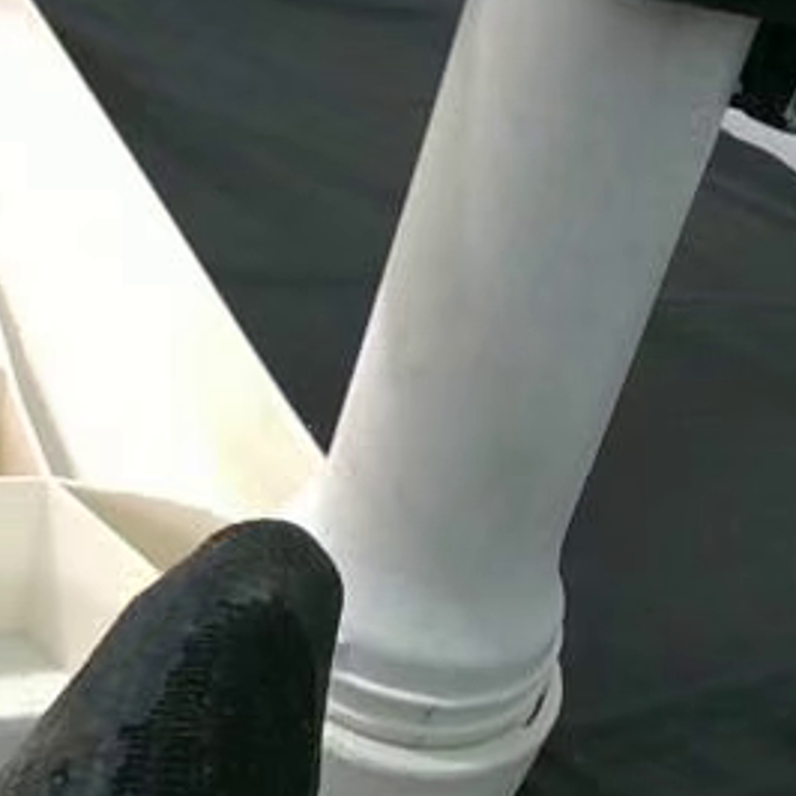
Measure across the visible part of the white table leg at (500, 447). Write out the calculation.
Physical size ~ 3.7 cm
Opposite edges: (347, 404), (586, 472)
Size in the image = sqrt((586 - 347)**2 + (472 - 404)**2) = 248 px
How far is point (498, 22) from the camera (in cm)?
15.1
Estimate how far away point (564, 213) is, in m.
0.157
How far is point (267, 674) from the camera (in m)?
0.079
